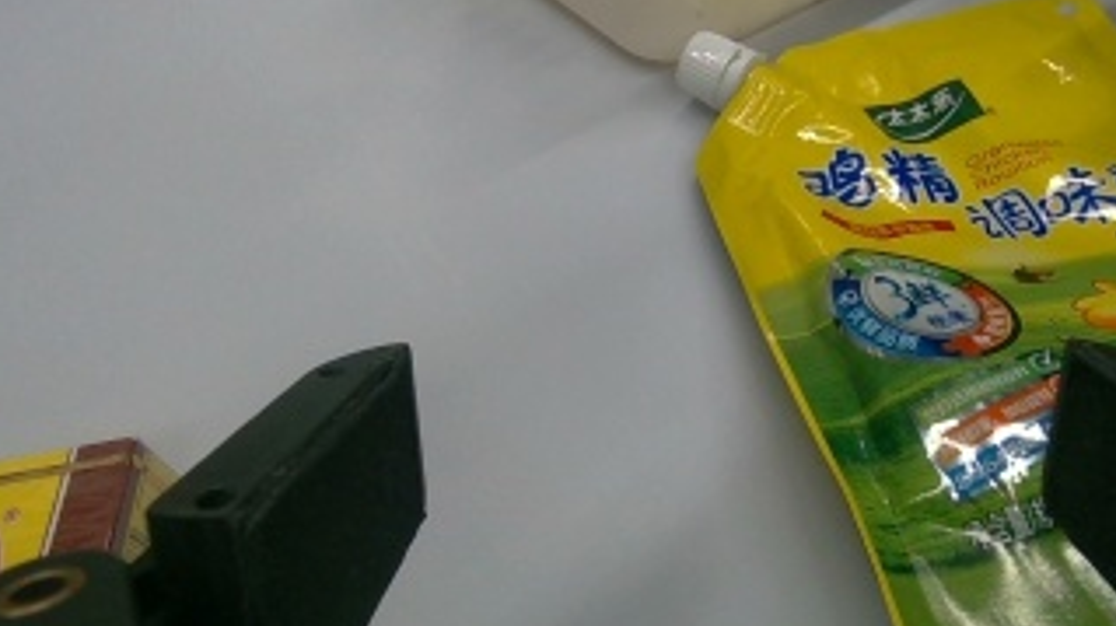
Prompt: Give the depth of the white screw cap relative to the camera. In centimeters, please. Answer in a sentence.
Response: I'd say 22.6 cm.

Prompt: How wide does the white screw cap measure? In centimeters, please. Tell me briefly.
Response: 2.0 cm

